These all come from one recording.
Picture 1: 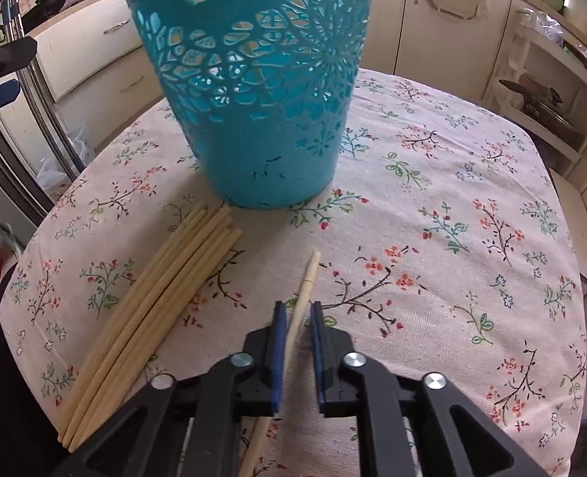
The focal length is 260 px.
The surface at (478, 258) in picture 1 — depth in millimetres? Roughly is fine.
139 mm

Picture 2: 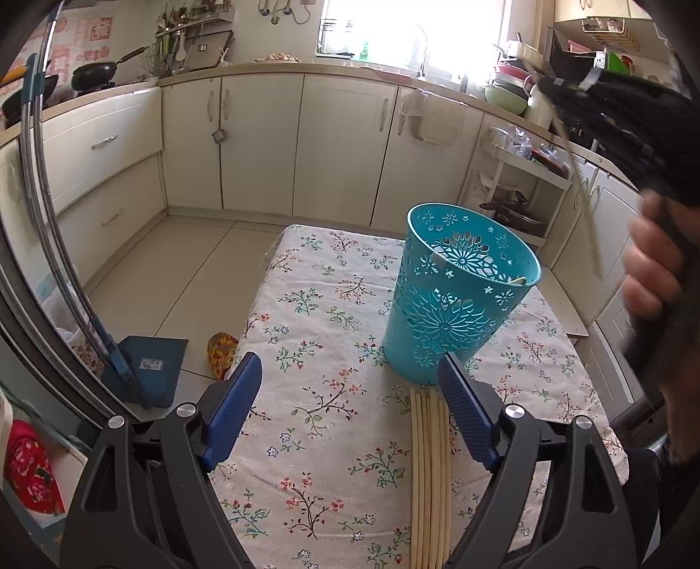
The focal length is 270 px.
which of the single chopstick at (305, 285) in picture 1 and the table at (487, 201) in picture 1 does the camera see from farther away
the table

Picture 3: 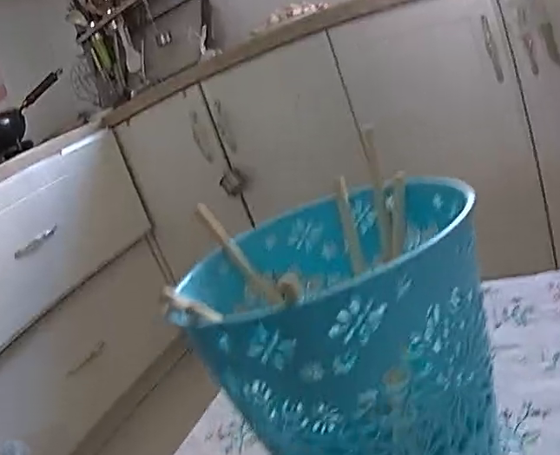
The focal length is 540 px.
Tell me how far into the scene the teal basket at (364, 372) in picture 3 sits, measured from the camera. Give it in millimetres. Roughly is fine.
172 mm

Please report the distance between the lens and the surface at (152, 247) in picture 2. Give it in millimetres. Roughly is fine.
1031 mm

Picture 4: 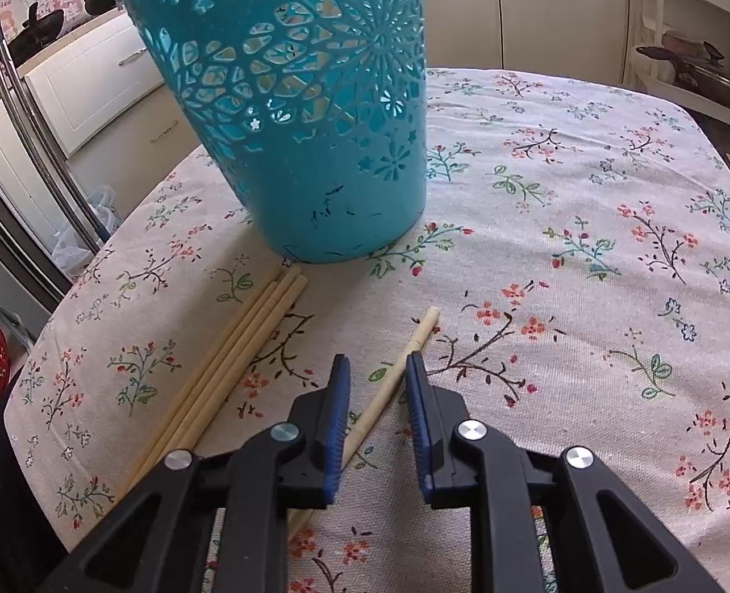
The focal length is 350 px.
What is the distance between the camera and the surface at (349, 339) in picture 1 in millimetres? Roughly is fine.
92 mm

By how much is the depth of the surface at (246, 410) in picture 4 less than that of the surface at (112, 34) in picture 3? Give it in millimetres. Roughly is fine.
1729 mm

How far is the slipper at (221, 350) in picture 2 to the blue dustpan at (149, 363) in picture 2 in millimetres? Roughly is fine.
259 mm

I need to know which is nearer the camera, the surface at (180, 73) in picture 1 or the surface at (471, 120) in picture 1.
the surface at (180, 73) in picture 1

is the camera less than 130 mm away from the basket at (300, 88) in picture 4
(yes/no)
yes

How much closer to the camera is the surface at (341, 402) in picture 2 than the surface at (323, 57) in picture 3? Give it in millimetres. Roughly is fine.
918 mm

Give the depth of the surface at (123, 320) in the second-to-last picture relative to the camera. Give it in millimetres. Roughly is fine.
1475 mm

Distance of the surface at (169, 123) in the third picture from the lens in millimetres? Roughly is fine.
1417 mm

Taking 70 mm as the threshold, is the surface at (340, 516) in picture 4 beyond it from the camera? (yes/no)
yes

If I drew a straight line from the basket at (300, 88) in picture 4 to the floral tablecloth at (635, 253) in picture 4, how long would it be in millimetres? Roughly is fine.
169 mm

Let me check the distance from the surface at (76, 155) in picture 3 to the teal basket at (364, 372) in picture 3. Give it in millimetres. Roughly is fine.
1375 mm

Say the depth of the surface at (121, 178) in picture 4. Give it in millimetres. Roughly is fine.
948 mm

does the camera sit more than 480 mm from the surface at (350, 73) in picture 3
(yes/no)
yes

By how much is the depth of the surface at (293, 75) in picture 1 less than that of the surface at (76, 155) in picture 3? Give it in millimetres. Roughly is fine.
1296 mm

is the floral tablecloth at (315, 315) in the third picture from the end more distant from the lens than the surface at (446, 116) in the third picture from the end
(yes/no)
no

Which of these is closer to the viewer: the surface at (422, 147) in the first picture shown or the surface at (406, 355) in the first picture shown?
the surface at (406, 355) in the first picture shown

